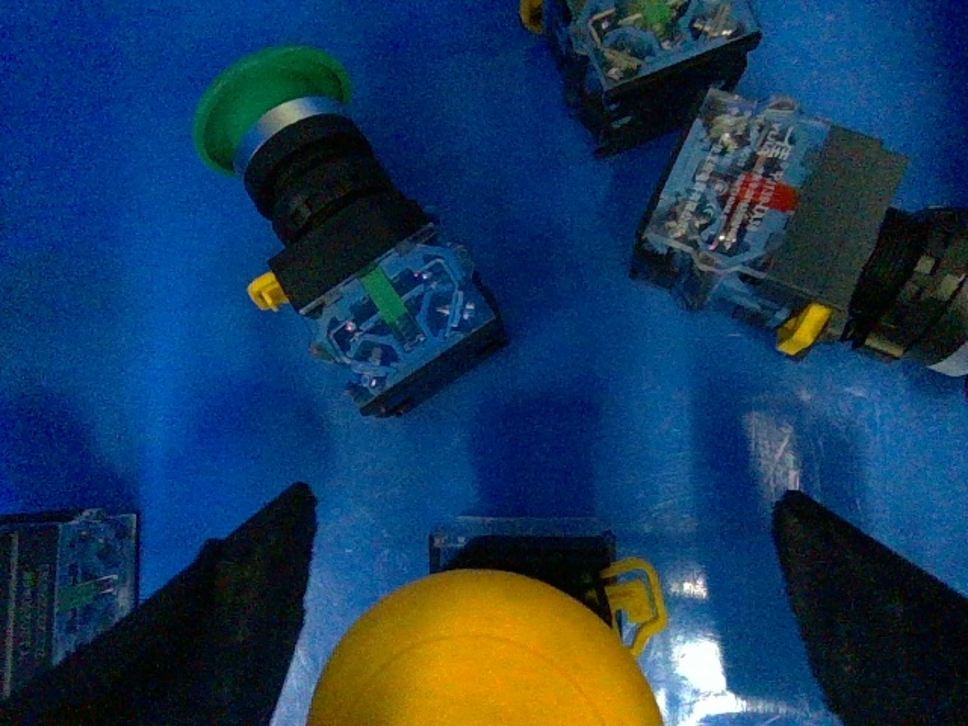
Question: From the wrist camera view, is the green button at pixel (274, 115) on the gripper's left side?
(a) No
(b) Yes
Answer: (b) Yes

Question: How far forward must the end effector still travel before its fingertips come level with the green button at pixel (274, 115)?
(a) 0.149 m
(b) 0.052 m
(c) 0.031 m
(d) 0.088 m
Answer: (b) 0.052 m

